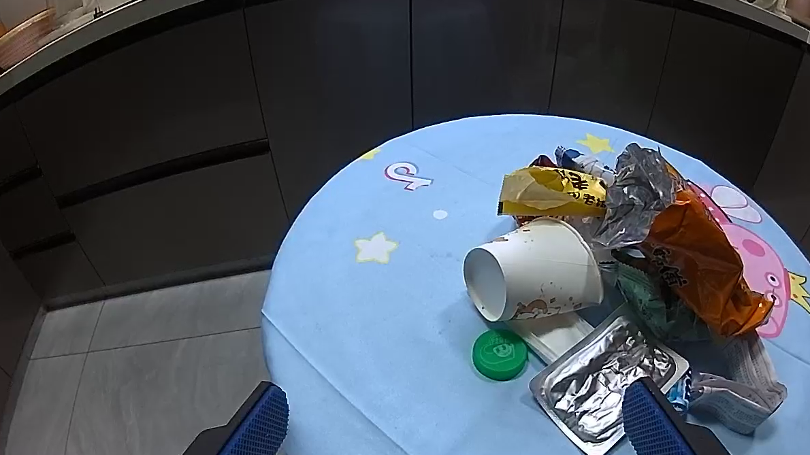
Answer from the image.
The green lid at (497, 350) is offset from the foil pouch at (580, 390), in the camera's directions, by 5.1 centimetres left, 2.3 centimetres up and 2.6 centimetres forward.
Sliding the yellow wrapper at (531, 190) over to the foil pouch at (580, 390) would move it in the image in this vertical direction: down.
